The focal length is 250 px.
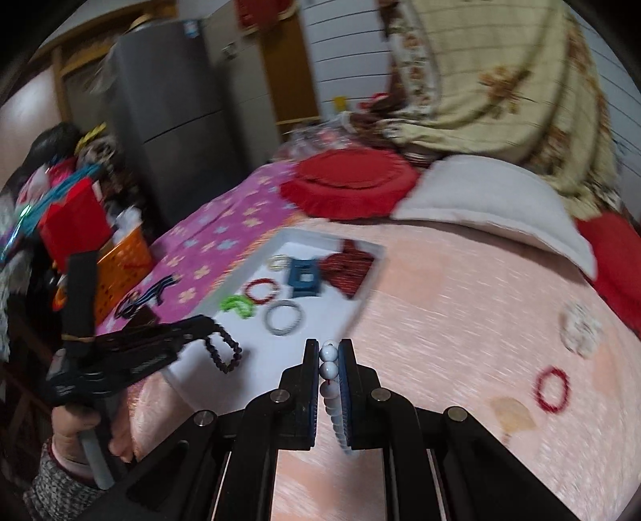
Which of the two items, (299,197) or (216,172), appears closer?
(299,197)

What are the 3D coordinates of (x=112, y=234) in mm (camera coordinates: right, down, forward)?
(-509, -121, 428)

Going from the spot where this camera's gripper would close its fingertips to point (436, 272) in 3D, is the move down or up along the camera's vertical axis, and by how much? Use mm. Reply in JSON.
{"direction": "up", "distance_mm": 56}

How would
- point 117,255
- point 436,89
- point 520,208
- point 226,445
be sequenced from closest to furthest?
point 226,445 < point 520,208 < point 117,255 < point 436,89

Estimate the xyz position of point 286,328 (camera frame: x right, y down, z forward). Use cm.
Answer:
(-4.8, 5.9, 32.8)

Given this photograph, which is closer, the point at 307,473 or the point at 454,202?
the point at 307,473

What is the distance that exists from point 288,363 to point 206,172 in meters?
1.375

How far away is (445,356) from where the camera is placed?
26.4 centimetres

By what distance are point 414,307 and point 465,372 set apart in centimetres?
11.6

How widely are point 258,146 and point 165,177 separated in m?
0.770

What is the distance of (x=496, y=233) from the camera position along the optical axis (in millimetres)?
373

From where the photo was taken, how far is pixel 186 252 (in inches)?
21.82

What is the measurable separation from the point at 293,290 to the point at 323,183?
279mm

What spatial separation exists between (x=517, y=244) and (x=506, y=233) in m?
0.064

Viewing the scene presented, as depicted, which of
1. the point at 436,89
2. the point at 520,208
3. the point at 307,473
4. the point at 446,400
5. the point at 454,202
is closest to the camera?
the point at 307,473

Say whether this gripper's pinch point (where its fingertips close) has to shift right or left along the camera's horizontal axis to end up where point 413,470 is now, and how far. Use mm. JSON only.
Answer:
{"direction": "right", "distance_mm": 22}

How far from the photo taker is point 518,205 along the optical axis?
320 mm

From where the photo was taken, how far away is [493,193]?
0.352 metres

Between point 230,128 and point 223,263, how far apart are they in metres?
1.486

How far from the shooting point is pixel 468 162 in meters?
0.429

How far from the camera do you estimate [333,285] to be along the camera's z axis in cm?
36.3

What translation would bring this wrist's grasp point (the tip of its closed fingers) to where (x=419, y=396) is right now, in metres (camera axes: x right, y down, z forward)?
(0.106, 0.086, 0.108)

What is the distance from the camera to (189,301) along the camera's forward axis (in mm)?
417

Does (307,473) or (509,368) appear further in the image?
(509,368)

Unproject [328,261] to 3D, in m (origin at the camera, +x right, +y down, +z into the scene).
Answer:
(0.009, -0.035, 0.372)

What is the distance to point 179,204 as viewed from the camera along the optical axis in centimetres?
115.9

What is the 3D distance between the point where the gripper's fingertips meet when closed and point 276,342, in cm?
20.2
